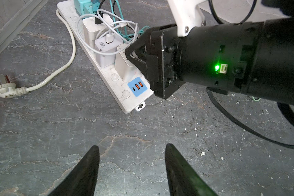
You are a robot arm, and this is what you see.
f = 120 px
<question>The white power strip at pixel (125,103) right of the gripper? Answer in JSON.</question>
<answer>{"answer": false}</answer>
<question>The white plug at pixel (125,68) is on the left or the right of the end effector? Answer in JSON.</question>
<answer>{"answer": "left"}</answer>
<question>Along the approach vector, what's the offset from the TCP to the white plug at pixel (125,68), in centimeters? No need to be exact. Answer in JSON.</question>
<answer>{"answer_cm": 14}</answer>
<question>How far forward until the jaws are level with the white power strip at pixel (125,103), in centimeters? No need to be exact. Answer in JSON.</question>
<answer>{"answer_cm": 14}</answer>
